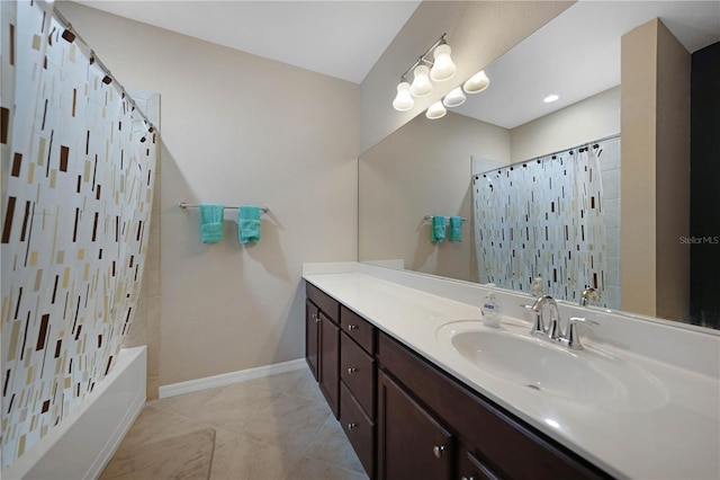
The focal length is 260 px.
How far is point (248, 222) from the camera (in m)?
1.962
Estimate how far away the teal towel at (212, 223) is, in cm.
186.0
